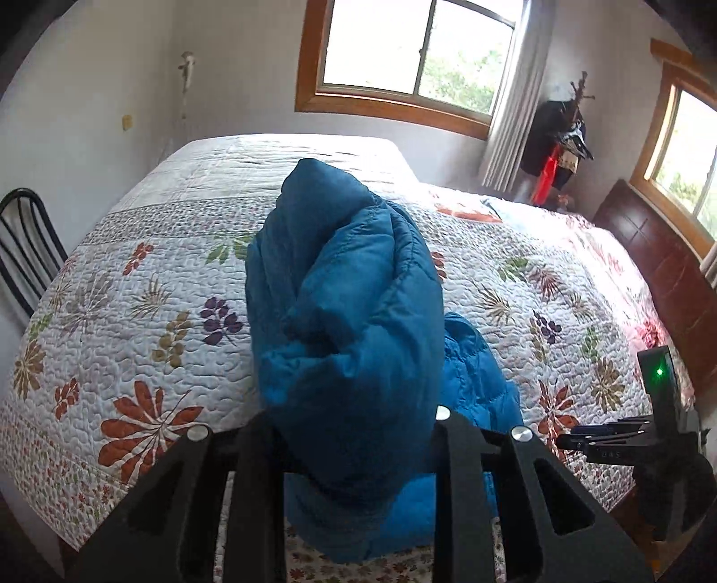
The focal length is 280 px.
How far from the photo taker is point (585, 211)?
179.7 cm

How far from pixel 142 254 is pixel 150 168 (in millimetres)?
1479

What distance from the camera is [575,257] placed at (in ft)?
2.160

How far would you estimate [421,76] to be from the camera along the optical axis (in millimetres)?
1470

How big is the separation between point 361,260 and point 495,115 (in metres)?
2.252

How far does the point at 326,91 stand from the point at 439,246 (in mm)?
1650

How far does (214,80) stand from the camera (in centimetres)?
122.0

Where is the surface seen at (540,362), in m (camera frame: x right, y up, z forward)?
(0.311, -0.117, 0.391)

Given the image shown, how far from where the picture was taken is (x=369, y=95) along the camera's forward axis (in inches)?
60.93

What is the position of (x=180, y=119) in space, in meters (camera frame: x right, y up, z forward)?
(-1.284, 1.257, 1.355)

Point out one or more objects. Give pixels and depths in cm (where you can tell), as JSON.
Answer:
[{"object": "bed", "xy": [681, 274]}, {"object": "jacket", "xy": [345, 323], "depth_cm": 7.3}, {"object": "coat rack", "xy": [565, 135], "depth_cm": 139.1}, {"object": "window", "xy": [412, 50]}, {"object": "chair", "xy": [27, 251]}]

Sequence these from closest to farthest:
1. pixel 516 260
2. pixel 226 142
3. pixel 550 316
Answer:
pixel 550 316, pixel 516 260, pixel 226 142

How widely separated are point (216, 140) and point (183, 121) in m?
0.887

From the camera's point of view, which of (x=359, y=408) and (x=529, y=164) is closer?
(x=359, y=408)

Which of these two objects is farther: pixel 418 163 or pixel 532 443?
pixel 418 163

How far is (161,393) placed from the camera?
271 millimetres

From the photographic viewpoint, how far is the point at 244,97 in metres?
1.375

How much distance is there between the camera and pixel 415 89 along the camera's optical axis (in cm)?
155.3
